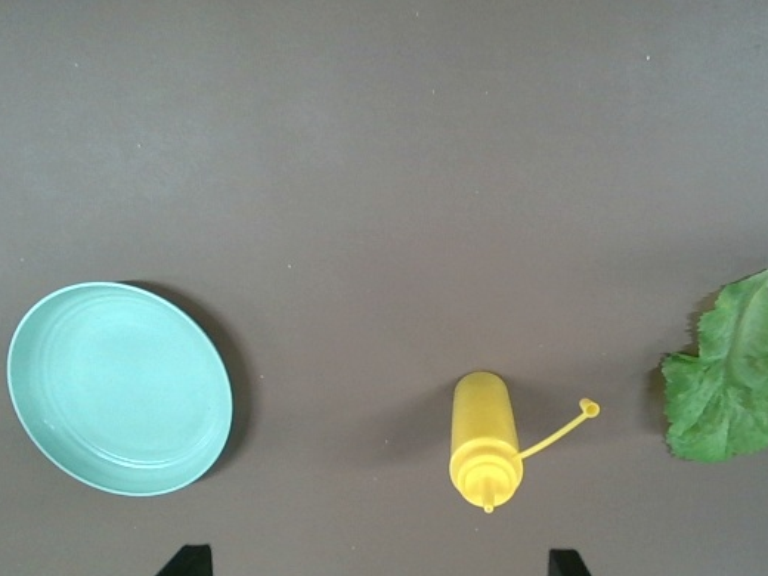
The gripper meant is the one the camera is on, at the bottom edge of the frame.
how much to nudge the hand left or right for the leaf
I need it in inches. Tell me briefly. 10.8 in to the right, roughly.
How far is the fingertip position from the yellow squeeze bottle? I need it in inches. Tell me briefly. Estimated at 7.8 in.
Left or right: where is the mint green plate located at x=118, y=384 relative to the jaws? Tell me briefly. The mint green plate? left.
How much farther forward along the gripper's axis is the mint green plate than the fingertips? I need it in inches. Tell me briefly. 13.8 in forward.
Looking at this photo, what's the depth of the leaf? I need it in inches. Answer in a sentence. That's 18.9 in.
